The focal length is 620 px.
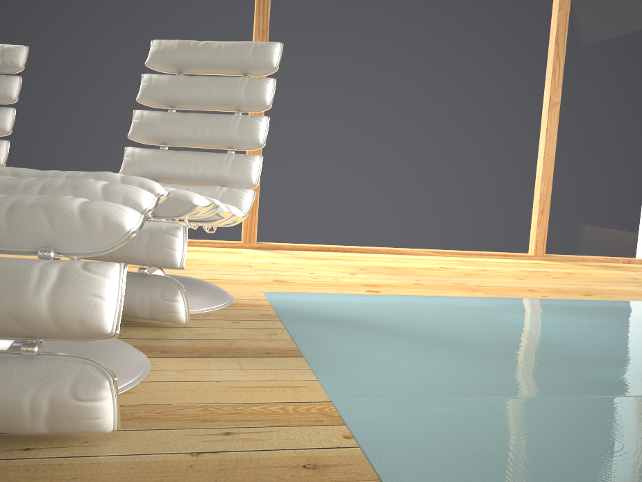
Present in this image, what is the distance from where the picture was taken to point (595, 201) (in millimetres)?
4069

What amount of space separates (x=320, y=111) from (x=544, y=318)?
1.89 metres

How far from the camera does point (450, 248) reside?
3.88 meters

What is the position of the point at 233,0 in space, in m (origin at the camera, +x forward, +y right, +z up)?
(3.41, -0.49, 1.35)

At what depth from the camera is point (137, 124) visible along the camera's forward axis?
7.79ft

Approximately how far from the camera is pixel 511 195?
3931 mm

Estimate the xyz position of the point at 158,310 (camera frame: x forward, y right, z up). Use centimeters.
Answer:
(172, -45, -19)

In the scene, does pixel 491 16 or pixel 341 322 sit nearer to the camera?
pixel 341 322

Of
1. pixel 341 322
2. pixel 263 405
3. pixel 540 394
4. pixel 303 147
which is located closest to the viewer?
pixel 263 405

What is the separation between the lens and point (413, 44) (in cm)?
367

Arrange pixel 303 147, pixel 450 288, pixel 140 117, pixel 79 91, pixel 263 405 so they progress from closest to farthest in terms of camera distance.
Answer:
1. pixel 263 405
2. pixel 140 117
3. pixel 450 288
4. pixel 79 91
5. pixel 303 147

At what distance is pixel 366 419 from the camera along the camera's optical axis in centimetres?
120

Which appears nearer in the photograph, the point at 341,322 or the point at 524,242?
the point at 341,322

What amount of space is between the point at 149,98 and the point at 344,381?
1.53m

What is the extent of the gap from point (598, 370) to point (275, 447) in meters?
1.00

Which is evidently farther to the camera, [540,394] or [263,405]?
[540,394]

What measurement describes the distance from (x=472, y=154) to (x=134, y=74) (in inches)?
81.1

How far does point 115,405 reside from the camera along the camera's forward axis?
40.0 inches

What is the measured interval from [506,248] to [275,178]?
156cm

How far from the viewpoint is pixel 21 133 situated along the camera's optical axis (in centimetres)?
326

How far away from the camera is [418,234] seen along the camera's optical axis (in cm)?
382

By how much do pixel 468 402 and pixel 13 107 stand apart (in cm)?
292

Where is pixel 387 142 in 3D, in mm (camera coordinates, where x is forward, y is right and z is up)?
(3706, 402, 593)
